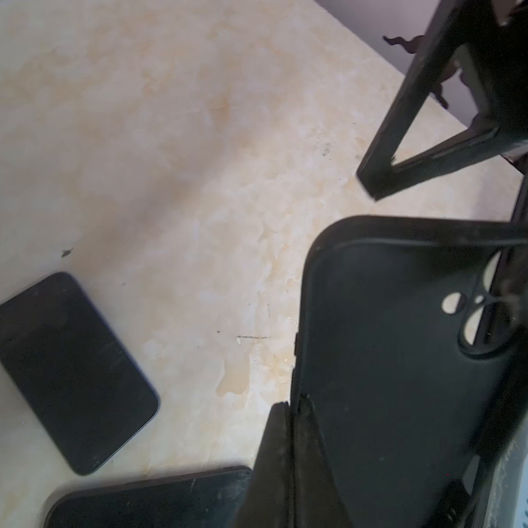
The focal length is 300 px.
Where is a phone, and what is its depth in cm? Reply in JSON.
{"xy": [92, 398], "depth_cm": 23.8}
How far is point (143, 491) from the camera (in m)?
0.226
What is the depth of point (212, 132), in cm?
37.5
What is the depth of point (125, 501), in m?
0.221
